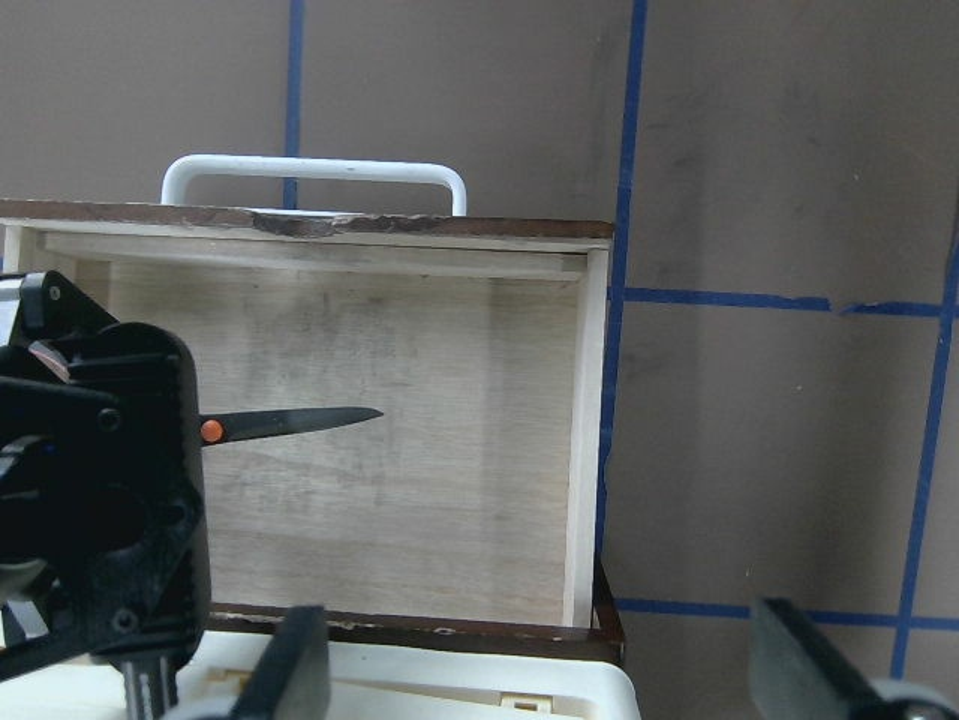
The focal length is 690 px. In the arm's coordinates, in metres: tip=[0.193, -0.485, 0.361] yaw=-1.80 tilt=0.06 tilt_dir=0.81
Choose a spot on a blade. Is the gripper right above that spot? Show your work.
Blade: pixel (261, 423)
Spot straight below the gripper: (526, 433)
Error right in the image ≈ -0.123 m
Error up in the image ≈ 0.021 m
Image right, in the arm's axes = (cos(yaw), sin(yaw)) = (cos(-1.80), sin(-1.80)) = (-0.227, -0.974)
Image up, in the arm's axes = (-sin(yaw), cos(yaw)) = (0.974, -0.227)
Move = error right × image right + error up × image up = -0.123 × (-0.227, -0.974) + 0.021 × (0.974, -0.227) = (0.048, 0.115) m
Target = tip + move = (0.193, -0.485) + (0.048, 0.115) = (0.241, -0.370) m
Distance to move = √(0.048² + 0.115²) = 0.125 m
Lined up (within 0.02 m)? 0.125 ≥ 0.02, so no
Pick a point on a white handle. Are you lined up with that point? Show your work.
White handle: pixel (375, 171)
Spot straight below the gripper: (526, 433)
Error right in the image ≈ -0.080 m
Error up in the image ≈ 0.148 m
Image right, in the arm's axes = (cos(yaw), sin(yaw)) = (cos(-1.80), sin(-1.80)) = (-0.227, -0.974)
Image up, in the arm's axes = (-sin(yaw), cos(yaw)) = (0.974, -0.227)
Move = error right × image right + error up × image up = -0.080 × (-0.227, -0.974) + 0.148 × (0.974, -0.227) = (0.162, 0.044) m
Target = tip + move = (0.193, -0.485) + (0.162, 0.044) = (0.355, -0.441) m
Distance to move = √(0.162² + 0.044²) = 0.168 m
Lined up (within 0.02 m)? 0.168 ≥ 0.02, so no
